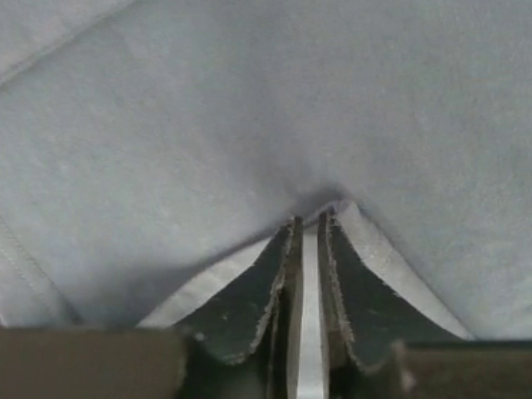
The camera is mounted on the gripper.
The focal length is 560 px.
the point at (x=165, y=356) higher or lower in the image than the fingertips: lower
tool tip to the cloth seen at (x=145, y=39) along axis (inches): 1.4
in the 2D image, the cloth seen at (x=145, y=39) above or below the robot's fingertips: above
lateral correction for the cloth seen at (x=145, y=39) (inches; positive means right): -1.7
